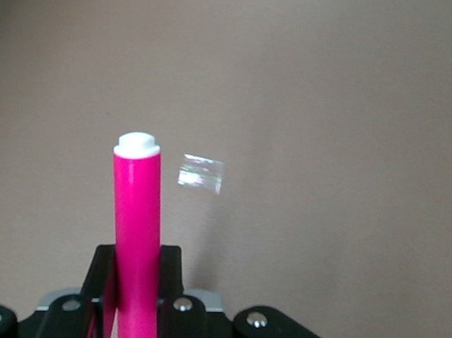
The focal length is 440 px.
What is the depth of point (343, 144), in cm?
31.6
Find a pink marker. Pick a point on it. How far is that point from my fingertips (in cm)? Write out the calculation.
Where the fingertips would meet: at (137, 272), depth ~ 16.4 cm
Pink marker: at (136, 154), depth ~ 13.5 cm
Forward = object depth - fingertip depth = 13.5 - 16.4 = -2.9 cm
Right of the fingertips ~ 0.2 cm
Down from the fingertips ~ -4.7 cm
Total distance = sqrt(forward**2 + right**2 + down**2) = sqrt((-2.9)**2 + 0.2**2 + (-4.7)**2) = 5.5 cm
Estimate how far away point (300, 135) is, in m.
0.322
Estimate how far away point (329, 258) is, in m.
0.282
